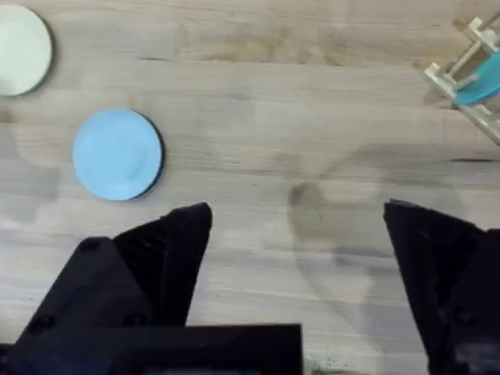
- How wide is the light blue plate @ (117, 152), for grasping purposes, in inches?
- 4.7 inches
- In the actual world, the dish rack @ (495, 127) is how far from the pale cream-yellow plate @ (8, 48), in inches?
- 23.7 inches
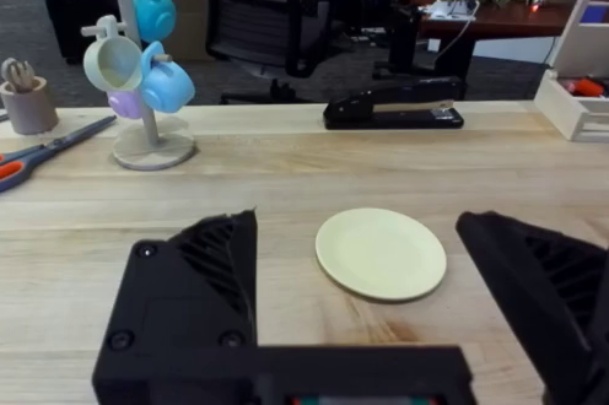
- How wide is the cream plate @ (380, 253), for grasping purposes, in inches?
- 4.5 inches
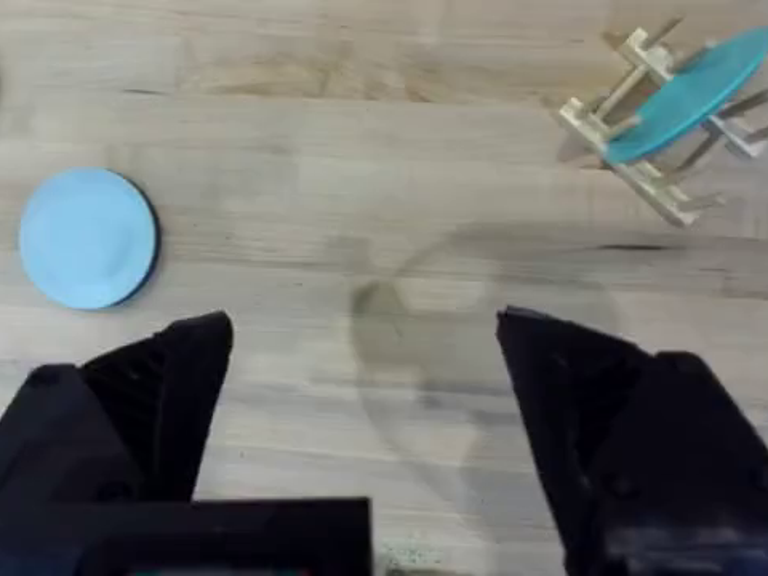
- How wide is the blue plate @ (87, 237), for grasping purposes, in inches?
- 4.7 inches
